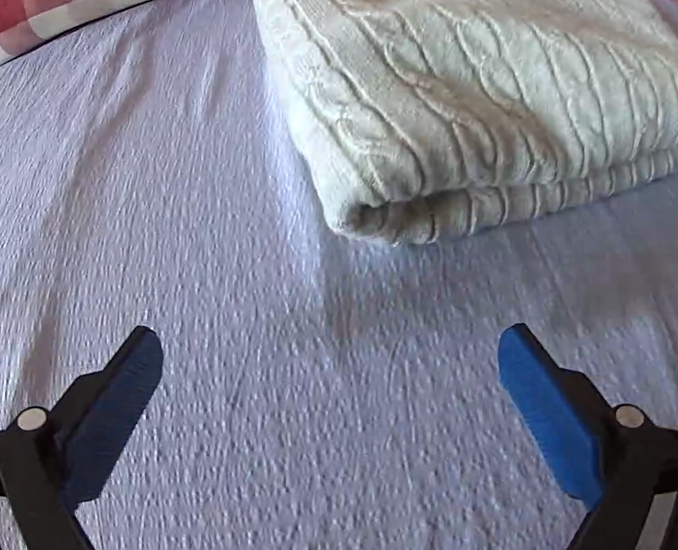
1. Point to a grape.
I'd need a view that shows the grape, and this one doesn't.
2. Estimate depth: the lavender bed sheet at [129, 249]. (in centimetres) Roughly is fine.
15cm.
